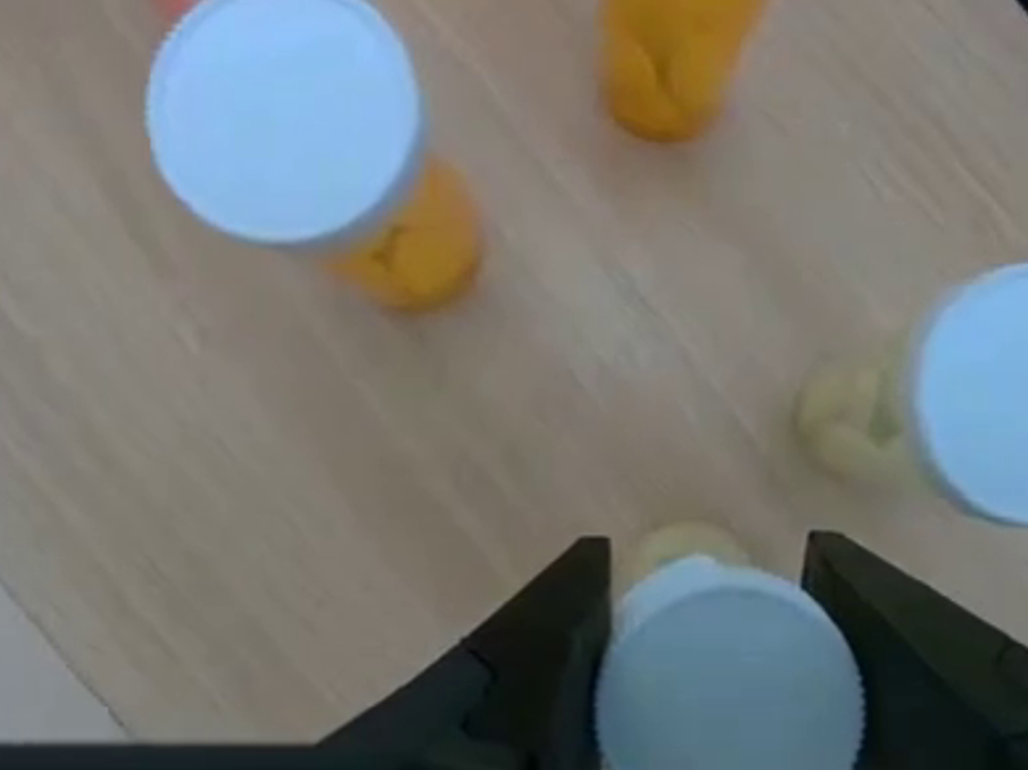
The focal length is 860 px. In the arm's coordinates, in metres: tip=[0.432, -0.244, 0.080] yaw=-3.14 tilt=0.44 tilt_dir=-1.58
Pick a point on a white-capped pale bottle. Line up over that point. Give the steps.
White-capped pale bottle: at (726, 694)
Where the gripper would land: (709, 572)
Error right in the picture ≈ -0.001 m
Error up in the picture ≈ -0.009 m
Picture right, in the arm's axes = (cos(yaw), sin(yaw)) = (cos(-3.14), sin(-3.14)) = (-1.000, -0.002)
Picture up, in the arm's axes = (-sin(yaw), cos(yaw)) = (0.002, -1.000)
Move = error right · picture right + error up · picture up = -0.001 · (-1.000, -0.002) + (-0.009) · (0.002, -1.000) = (0.001, 0.009) m
Target = tip + move = (0.432, -0.244) + (0.001, 0.009) = (0.433, -0.235) m
Length of the move = √(0.001² + 0.009²) = 0.009 m
Already lined up (within 0.02 m)? 0.009 < 0.02, so yes
